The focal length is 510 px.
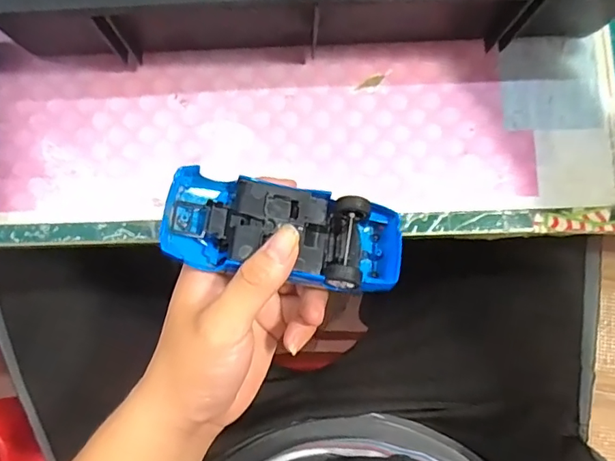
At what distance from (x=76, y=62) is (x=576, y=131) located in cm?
36.8

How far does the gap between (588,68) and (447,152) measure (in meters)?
0.126

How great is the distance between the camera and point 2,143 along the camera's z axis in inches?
14.25

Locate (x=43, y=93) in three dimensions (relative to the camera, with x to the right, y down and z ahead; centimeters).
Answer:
(-19.4, -10.1, 36.8)

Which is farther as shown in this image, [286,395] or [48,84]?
[286,395]

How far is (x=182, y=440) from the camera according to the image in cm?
27.5

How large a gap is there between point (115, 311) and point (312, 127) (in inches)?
9.18

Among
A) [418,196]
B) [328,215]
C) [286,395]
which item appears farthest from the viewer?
[286,395]

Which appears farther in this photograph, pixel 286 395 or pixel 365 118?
pixel 286 395

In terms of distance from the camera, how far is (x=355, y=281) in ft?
0.903

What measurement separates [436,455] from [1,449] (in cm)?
48.0

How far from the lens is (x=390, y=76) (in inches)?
14.97

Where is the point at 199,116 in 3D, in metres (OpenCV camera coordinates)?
(-0.078, -0.082, 0.366)

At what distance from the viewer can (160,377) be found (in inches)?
10.72

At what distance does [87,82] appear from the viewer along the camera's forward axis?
37.3cm

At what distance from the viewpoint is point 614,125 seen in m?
0.378

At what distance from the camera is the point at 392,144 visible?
0.368m

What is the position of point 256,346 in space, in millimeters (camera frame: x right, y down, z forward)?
(-31, 71, 312)

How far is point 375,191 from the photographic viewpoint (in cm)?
36.2

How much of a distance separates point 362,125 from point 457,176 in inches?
2.97

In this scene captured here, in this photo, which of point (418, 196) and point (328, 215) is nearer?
point (328, 215)

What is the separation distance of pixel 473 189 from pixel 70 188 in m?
0.283

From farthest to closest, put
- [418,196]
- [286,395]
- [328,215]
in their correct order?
[286,395]
[418,196]
[328,215]
